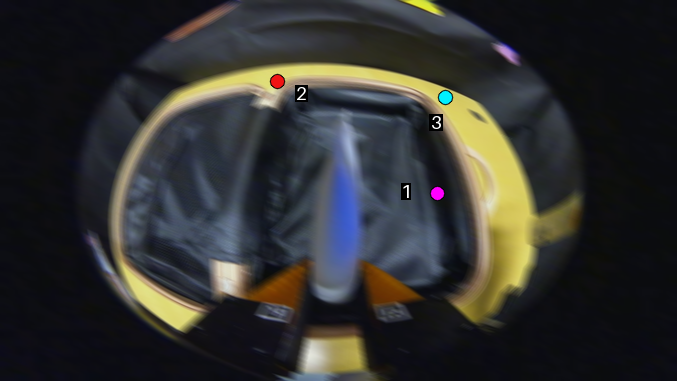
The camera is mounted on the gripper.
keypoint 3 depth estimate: 315 mm
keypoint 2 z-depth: 264 mm
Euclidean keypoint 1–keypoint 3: 376 mm
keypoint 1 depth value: 169 mm
